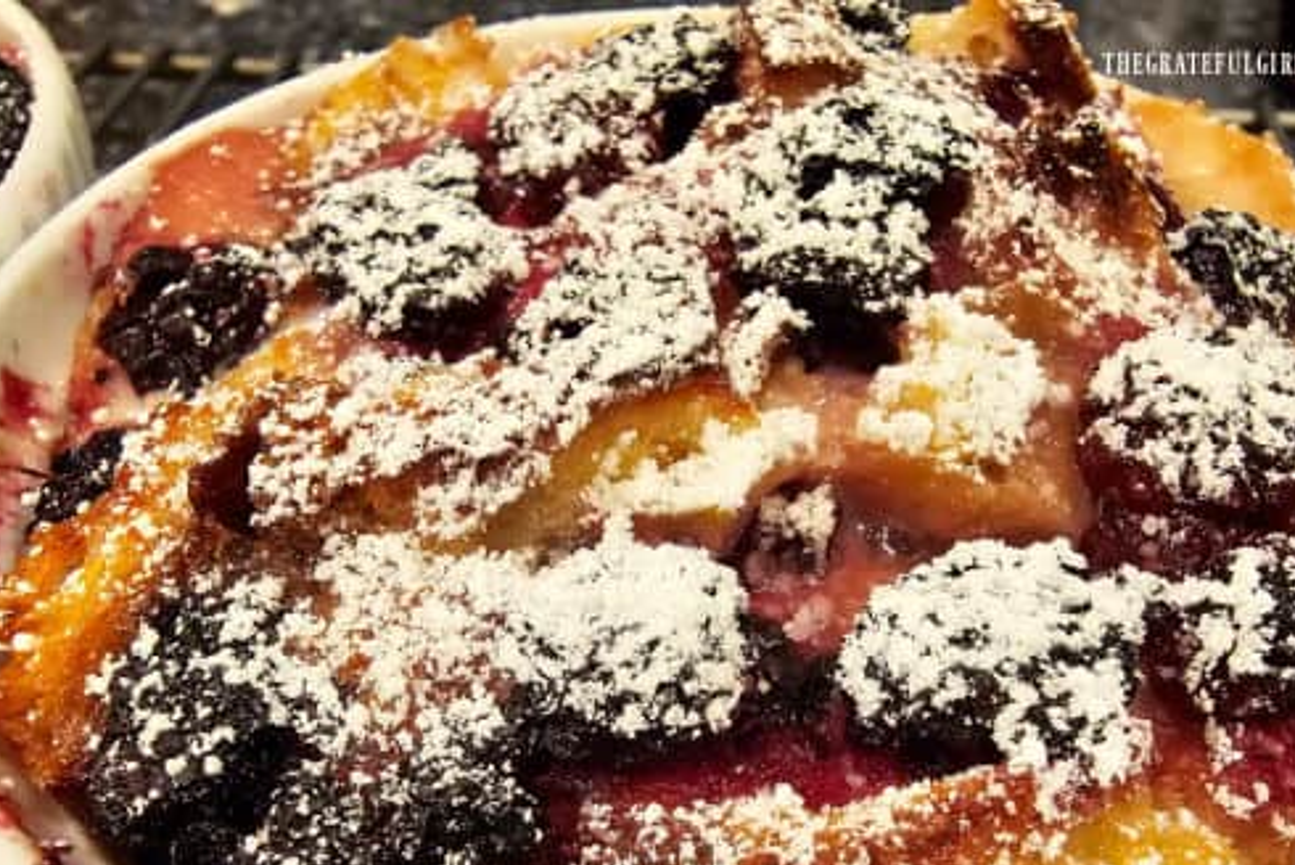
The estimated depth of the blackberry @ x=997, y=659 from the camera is 190mm.
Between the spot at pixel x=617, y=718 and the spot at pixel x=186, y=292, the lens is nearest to the spot at pixel x=617, y=718.
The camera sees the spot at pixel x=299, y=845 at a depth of 191mm.
